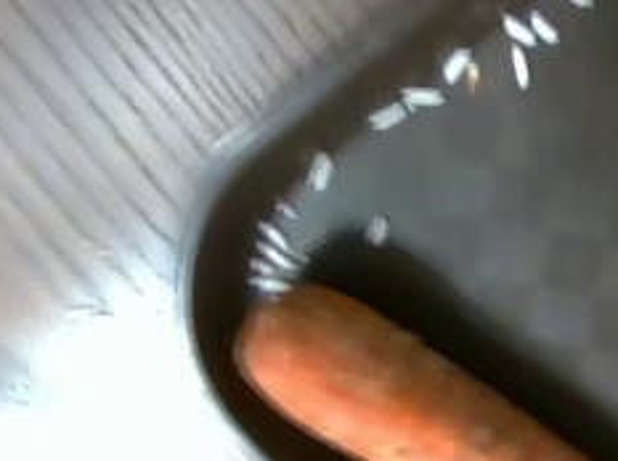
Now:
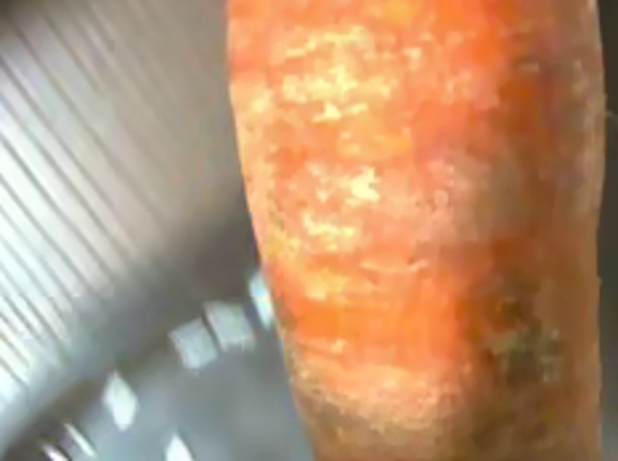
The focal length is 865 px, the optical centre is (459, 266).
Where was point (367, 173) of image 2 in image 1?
moved
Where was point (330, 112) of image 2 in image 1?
moved
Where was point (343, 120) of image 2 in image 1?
moved
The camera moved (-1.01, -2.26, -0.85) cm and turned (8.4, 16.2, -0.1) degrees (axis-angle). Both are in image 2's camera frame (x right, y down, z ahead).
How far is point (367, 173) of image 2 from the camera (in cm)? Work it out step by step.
In image 1: it moved, so can't triangulate
Estimated depth ≈ 6.1 cm
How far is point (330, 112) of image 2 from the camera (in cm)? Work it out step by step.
In image 1: it moved, so can't triangulate
Estimated depth ≈ 6.1 cm
